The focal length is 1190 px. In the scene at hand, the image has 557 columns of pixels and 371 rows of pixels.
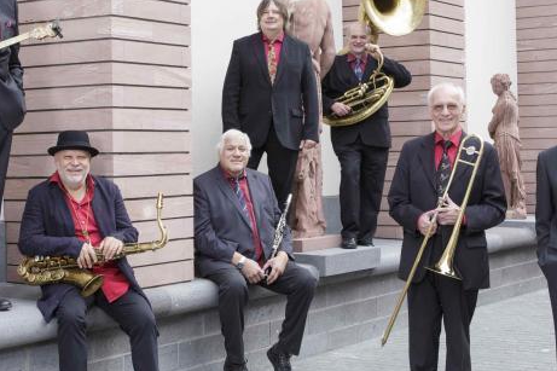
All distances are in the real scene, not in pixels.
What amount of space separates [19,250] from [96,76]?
1151mm

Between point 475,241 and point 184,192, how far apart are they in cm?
209

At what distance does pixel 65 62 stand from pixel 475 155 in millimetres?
2487

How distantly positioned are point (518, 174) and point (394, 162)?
2.09 metres

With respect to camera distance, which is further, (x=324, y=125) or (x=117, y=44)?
(x=324, y=125)

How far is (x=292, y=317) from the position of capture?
305 inches

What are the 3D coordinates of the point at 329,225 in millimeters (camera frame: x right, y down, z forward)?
(465, 365, 11042)

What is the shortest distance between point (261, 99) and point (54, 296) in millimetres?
2717

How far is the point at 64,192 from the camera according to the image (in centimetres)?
639

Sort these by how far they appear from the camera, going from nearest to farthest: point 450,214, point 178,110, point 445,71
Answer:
1. point 450,214
2. point 178,110
3. point 445,71

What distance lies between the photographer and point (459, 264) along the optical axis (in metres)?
6.22

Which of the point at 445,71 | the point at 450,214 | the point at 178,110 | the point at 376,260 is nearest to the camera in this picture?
the point at 450,214

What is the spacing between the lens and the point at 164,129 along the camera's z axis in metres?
7.37

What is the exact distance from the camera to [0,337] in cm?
592

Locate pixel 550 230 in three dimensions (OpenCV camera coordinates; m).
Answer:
(1.39, 0.23, 6.19)

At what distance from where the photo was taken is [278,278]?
7731 millimetres

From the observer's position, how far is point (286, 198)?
864 centimetres

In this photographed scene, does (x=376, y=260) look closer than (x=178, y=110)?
No

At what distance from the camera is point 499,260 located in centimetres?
1199

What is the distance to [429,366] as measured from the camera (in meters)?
6.36

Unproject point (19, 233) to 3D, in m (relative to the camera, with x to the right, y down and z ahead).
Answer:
(-1.40, 0.26, 6.45)

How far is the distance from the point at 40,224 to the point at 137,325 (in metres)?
0.75
